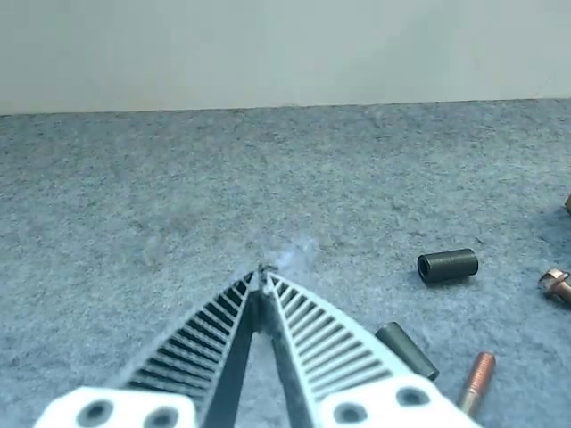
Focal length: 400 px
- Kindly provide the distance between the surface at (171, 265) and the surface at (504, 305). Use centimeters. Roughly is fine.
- approximately 22 cm
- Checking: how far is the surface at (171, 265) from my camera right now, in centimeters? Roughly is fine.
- approximately 28 cm
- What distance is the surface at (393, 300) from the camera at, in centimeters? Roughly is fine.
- approximately 26 cm
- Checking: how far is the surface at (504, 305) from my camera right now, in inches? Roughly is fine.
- approximately 10 in
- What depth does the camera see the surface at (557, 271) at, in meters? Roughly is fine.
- approximately 0.25 m
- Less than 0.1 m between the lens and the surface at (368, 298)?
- no
